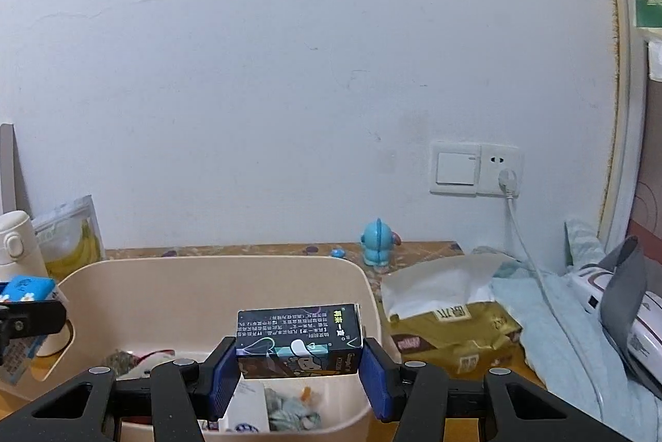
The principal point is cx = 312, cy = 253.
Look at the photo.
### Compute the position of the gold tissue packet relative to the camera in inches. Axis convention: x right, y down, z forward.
[5.9, 2.8, 12.5]

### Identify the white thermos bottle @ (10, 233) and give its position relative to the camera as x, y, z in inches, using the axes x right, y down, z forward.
[-12.5, -1.0, 13.1]

